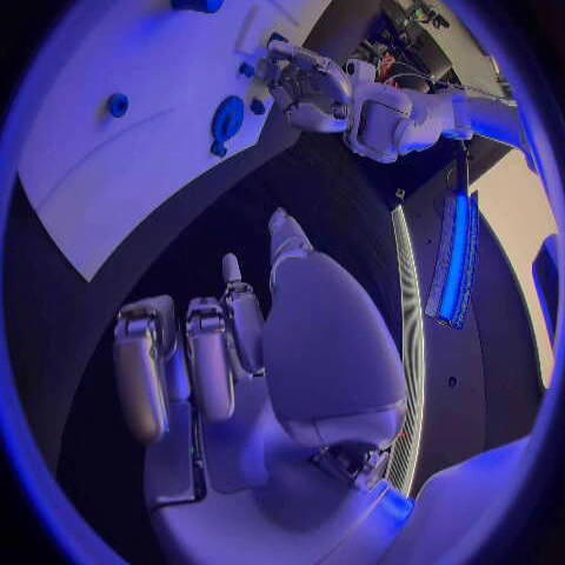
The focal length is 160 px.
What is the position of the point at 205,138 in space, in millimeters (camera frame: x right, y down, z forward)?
(-106, -168, 180)

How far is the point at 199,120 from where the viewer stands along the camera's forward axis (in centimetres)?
14.6

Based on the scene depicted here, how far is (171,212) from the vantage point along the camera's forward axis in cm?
22.9

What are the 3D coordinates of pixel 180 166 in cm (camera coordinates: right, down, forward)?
(-13.7, -13.0, 17.5)

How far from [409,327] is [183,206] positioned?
5.632ft

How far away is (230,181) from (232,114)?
8.53 inches

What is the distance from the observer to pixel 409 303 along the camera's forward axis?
1.239 meters

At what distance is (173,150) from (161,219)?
4.22 inches

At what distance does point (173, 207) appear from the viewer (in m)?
0.227

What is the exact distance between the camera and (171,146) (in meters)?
0.136

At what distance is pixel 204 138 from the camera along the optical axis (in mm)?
178

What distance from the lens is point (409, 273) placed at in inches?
53.44

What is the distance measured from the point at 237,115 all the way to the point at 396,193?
8.894 ft

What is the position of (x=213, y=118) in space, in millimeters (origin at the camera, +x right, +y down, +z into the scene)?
(-89, -182, 164)

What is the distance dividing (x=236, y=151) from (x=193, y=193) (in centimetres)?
11.7

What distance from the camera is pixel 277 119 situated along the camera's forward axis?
34.0 cm

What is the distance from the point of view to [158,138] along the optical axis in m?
0.111
